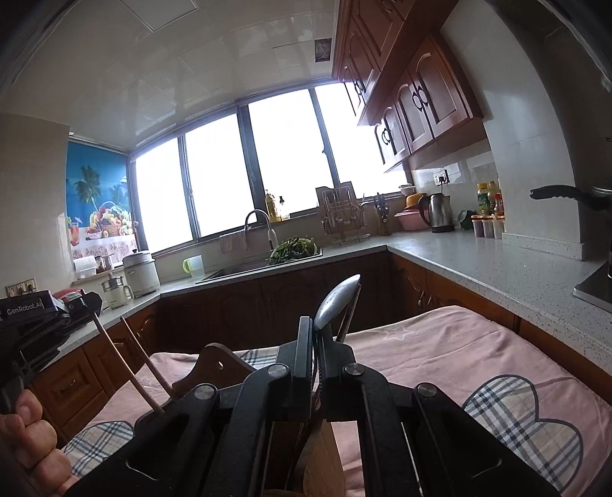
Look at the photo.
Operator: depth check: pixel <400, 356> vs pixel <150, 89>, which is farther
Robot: pixel <150, 89>
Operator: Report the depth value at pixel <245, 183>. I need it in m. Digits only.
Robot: 1.97
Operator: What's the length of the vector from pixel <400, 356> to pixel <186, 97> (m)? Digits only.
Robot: 2.20
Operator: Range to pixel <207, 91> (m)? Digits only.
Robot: 1.54
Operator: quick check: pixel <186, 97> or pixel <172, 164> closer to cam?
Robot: pixel <186, 97>
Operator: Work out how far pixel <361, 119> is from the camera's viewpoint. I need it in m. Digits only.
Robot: 1.57
